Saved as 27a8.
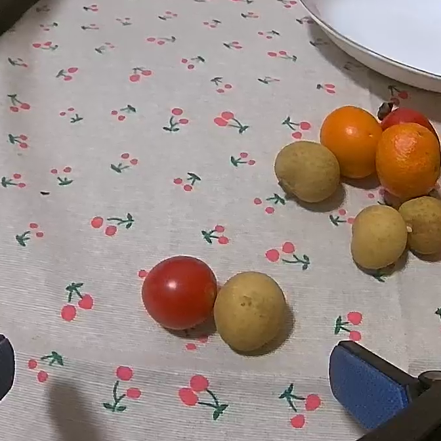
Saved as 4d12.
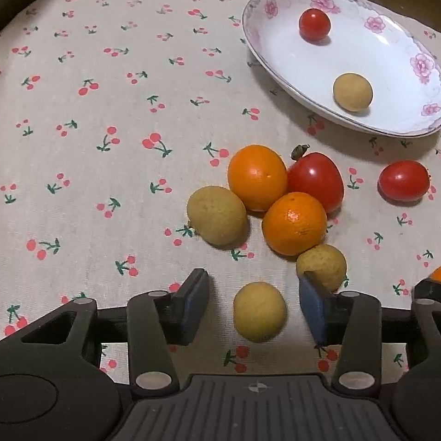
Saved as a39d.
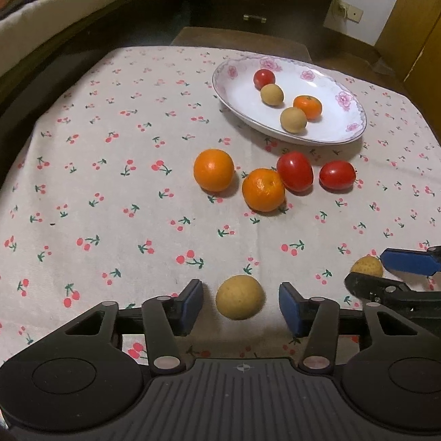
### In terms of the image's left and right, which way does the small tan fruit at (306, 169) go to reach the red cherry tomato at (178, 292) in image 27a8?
left

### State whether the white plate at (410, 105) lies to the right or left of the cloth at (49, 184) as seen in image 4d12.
right

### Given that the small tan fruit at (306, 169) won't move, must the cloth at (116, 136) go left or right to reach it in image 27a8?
right

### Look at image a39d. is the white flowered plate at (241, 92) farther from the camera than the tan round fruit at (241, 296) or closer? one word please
farther

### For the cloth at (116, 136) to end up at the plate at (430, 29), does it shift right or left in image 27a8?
right

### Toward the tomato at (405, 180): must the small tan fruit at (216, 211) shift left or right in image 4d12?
right

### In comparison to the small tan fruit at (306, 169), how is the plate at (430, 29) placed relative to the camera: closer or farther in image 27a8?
farther

